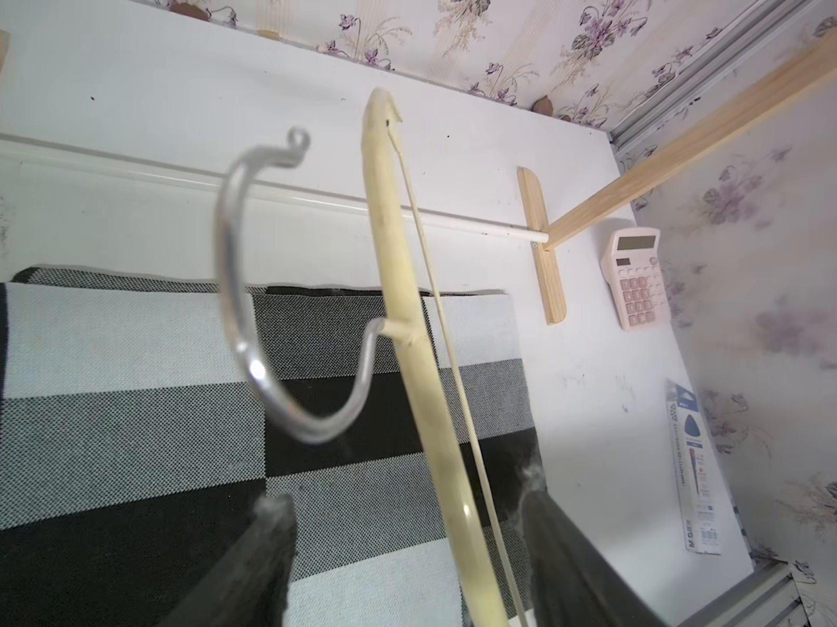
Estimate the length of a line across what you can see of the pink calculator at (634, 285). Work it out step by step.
Actual span ≈ 14.3 cm
Endpoints: (627, 228), (640, 328)
Span in pixels = √((640 − 627)² + (328 − 228)²) = 101 px
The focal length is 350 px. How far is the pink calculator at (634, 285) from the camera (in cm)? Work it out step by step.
Depth = focal length × actual span / span in pixels = 350 × 14.3 / 101 = 49.6 cm
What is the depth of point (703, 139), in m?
0.319
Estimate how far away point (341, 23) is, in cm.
45.1
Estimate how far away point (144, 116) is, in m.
0.335
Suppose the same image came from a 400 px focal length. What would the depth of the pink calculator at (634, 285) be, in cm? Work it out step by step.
Depth = focal length × actual span / span in pixels = 400 × 14.3 / 101 = 56.6 cm
